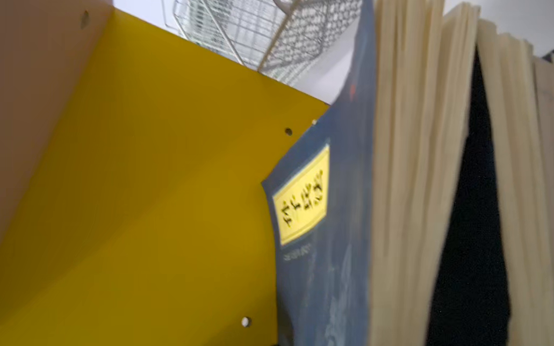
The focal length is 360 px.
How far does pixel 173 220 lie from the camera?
9.50 inches

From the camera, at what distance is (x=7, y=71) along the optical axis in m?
0.172

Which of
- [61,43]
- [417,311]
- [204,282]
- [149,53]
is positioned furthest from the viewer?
[149,53]

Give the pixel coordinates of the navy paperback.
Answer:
[326, 242]

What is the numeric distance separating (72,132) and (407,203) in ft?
0.720

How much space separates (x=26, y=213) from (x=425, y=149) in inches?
8.57

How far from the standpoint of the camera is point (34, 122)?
20.9cm

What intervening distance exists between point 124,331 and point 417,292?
0.630ft

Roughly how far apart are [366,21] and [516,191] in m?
0.056

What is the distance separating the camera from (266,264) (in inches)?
9.76

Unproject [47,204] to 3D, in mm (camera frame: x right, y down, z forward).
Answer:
(-117, 17, 227)

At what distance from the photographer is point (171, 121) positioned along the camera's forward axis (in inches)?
10.20

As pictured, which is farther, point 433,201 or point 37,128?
point 37,128

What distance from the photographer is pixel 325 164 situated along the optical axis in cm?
16.7

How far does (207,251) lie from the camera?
0.790 ft

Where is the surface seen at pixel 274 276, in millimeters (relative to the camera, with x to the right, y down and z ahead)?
(1, 65, 247)

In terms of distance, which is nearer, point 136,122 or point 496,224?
point 496,224

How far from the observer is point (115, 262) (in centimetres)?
22.7
